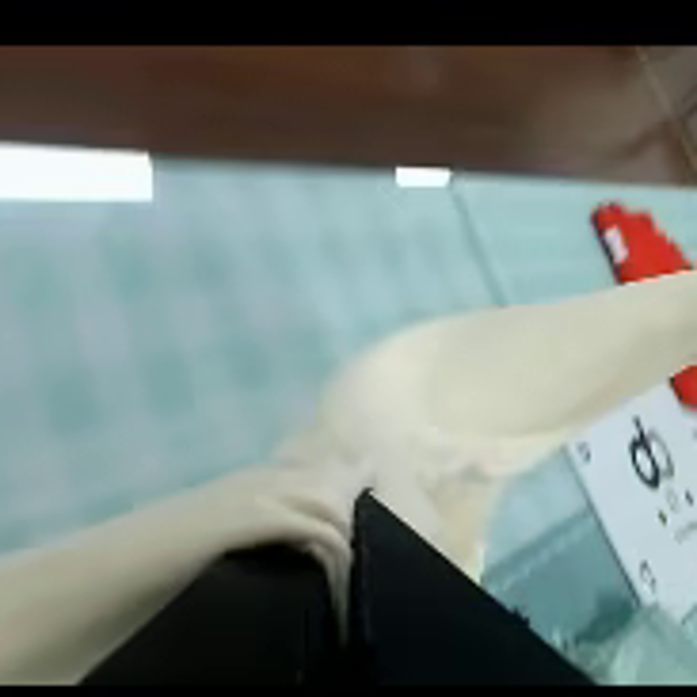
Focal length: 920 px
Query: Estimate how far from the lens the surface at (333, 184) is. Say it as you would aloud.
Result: Thirty-two inches
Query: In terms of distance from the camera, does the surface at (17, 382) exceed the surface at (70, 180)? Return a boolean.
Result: False
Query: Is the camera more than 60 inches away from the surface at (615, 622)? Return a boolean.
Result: False
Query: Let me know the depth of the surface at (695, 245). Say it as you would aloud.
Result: Fifty-nine inches
